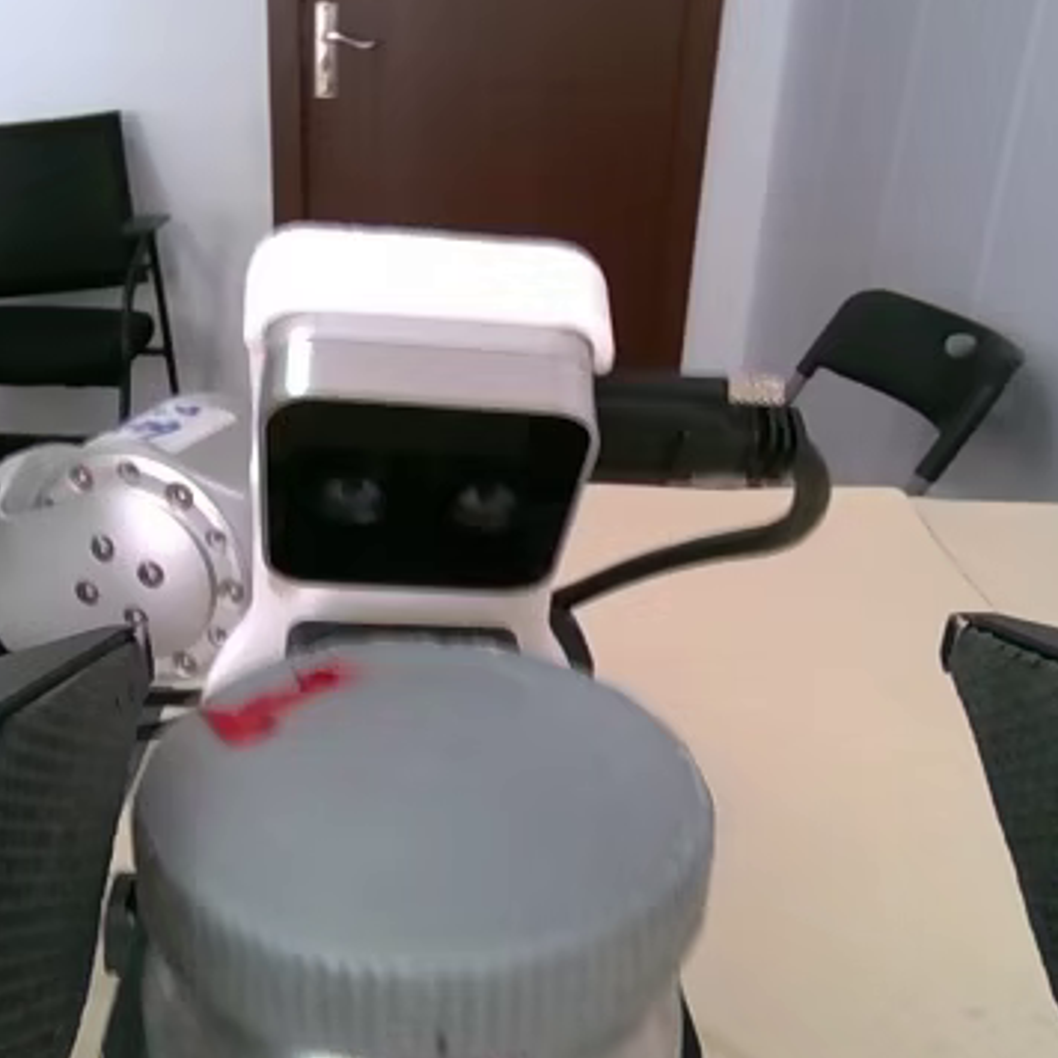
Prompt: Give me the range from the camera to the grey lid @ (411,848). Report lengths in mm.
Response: approx. 84 mm

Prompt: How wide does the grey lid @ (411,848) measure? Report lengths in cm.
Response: approx. 4.3 cm

